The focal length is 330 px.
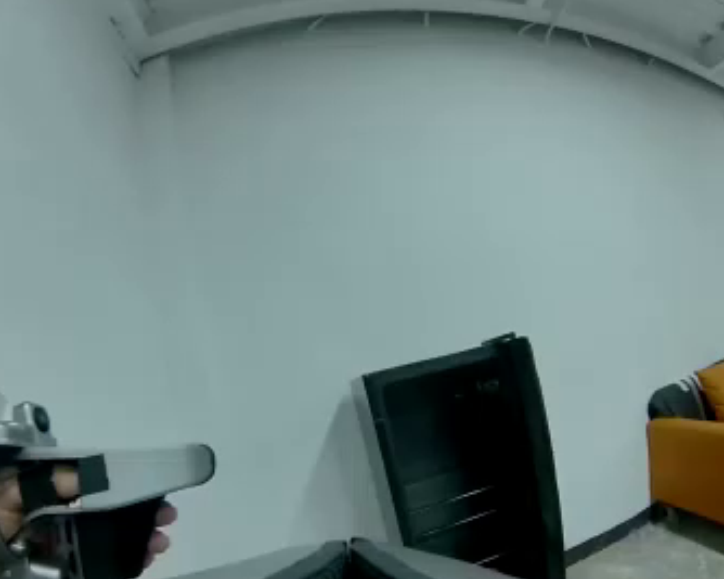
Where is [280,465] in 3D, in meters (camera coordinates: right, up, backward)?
(-0.277, -0.579, -0.964)

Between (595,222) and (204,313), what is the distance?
165.8cm

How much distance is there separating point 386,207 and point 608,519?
1616mm

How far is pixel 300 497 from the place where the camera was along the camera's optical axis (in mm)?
936

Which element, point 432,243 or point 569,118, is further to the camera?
point 569,118

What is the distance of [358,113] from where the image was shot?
1359 mm

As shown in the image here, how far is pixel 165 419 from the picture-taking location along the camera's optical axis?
950 millimetres

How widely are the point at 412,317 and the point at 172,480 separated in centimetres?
104.1

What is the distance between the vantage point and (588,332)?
1195 millimetres

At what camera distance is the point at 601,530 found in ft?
3.21

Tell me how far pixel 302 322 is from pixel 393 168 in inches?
27.45

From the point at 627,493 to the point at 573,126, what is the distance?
1.75 metres

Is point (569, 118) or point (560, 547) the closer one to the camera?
point (560, 547)

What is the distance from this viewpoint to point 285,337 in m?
1.09

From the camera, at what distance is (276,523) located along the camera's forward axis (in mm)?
903

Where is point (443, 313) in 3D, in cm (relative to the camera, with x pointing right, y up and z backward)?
(29.1, -7.9, -115.8)

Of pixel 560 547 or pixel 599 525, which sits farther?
pixel 599 525

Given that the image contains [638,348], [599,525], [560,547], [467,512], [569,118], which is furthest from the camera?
[569,118]

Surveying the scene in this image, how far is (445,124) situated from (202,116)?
101.8 cm

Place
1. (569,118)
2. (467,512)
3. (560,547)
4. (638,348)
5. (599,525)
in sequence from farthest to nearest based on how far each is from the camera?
(569,118) > (638,348) > (599,525) > (467,512) > (560,547)

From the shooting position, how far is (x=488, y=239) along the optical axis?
1.25 meters

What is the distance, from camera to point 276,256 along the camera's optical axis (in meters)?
1.16

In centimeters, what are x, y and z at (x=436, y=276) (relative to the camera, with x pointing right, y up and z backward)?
(27.0, 5.2, -119.3)
